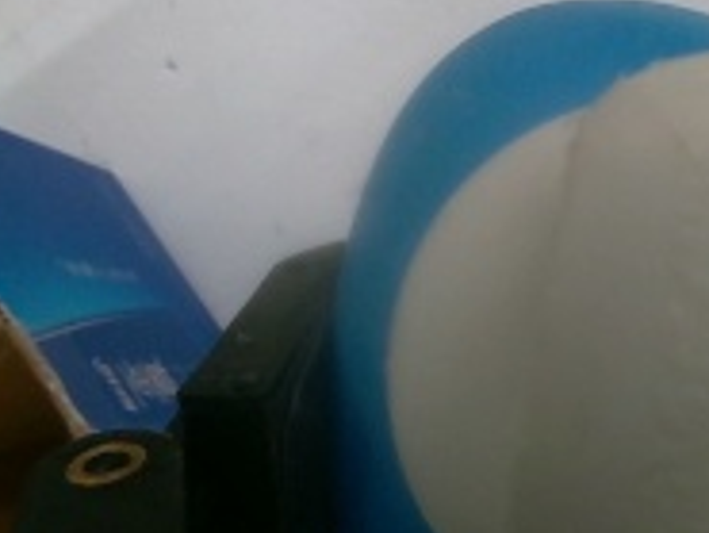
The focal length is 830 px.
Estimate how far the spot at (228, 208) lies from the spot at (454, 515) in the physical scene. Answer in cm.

37.6

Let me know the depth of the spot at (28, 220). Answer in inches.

12.8

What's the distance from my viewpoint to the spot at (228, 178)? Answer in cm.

43.1

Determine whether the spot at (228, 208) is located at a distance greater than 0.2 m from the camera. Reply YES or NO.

YES

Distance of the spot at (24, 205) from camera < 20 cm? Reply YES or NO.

NO

